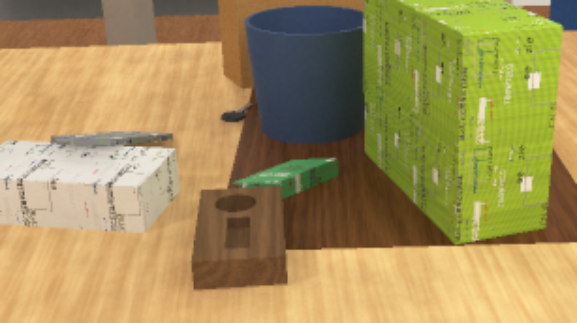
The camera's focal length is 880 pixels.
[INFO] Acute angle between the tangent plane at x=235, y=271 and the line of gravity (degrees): 0 deg
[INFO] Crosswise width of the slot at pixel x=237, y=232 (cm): 1.5 cm
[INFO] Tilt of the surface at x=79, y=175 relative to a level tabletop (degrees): 2 deg
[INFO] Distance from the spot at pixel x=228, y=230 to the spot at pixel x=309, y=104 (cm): 18.6 cm
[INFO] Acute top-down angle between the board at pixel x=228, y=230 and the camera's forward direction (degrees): 1 deg
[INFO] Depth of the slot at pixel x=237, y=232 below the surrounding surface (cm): 0.7 cm
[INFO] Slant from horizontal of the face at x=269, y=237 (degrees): 0 deg
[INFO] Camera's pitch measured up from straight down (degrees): 68 deg
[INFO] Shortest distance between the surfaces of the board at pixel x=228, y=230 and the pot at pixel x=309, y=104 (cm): 12.7 cm
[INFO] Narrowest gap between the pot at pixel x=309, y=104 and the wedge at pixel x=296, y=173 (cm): 3.5 cm
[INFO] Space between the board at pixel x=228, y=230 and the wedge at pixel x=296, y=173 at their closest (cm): 1.5 cm
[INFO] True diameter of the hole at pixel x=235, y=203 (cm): 2.7 cm
